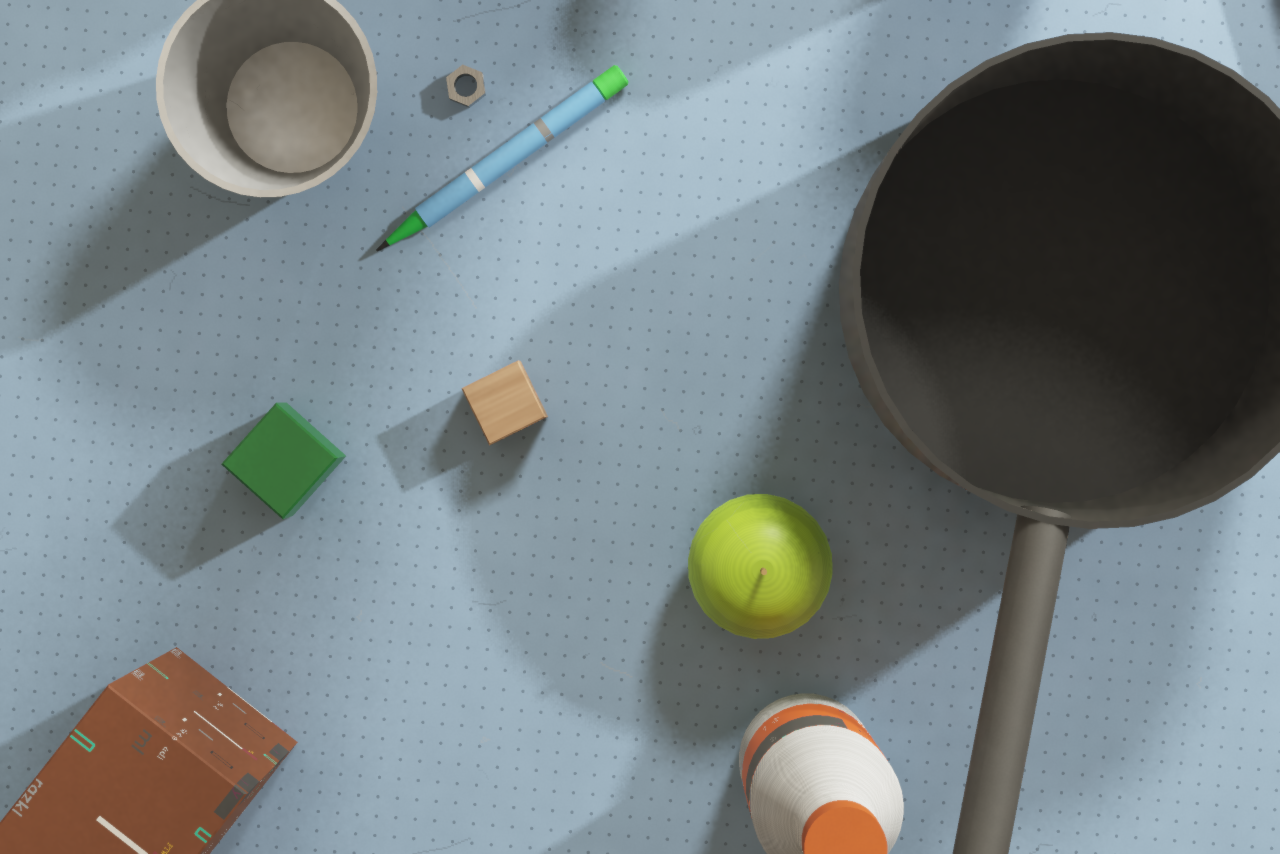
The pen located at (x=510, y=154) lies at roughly 46.4 inches from the camera.
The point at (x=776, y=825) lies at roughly 40.6 inches from the camera.
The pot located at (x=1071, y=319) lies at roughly 46.7 inches from the camera.
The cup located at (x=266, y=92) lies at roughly 46.6 inches from the camera.
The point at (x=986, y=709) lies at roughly 42.0 inches from the camera.
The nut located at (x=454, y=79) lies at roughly 46.5 inches from the camera.
